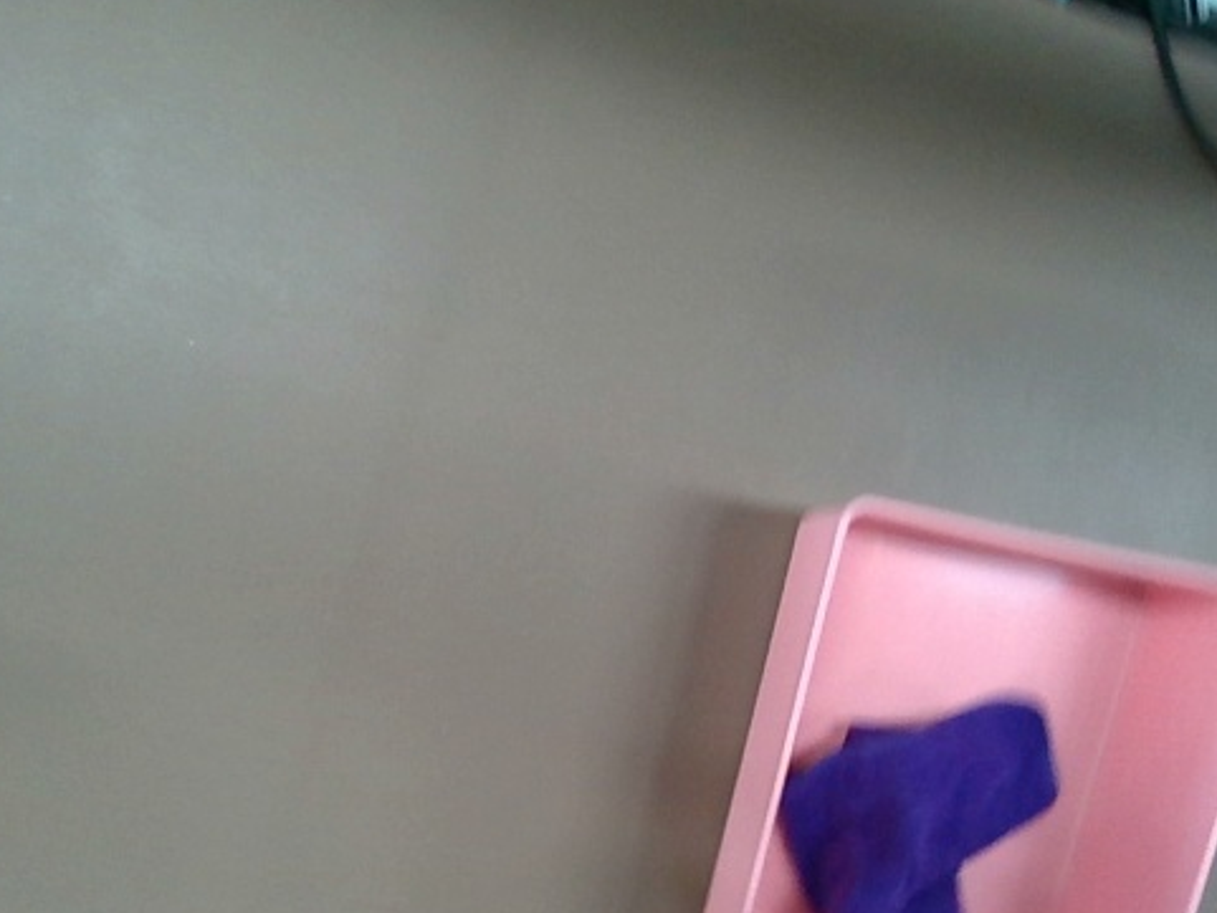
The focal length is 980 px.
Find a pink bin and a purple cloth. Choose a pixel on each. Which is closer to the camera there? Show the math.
Pink bin: pixel (785, 747), depth ≈ 51.1 cm
Purple cloth: pixel (919, 813), depth ≈ 57.8 cm
Comparison: 51.1 < 57.8
Closer to the camera: pink bin
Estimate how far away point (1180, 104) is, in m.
0.557
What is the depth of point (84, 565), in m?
0.581
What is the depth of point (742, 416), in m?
0.578
